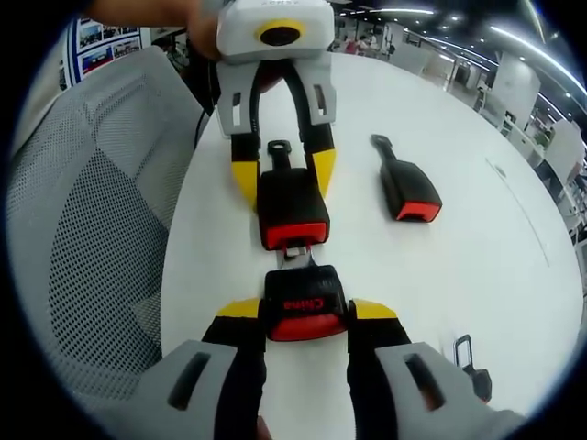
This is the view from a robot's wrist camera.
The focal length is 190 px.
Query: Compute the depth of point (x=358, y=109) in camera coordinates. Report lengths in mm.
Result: 336 mm
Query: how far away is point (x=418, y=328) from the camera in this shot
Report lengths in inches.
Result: 5 in
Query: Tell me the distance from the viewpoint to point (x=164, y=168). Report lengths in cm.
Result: 20 cm
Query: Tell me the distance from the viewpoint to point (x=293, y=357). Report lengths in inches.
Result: 4 in
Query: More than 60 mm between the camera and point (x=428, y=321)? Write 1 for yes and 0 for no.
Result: 1
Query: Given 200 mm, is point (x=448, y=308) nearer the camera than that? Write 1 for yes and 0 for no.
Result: 1
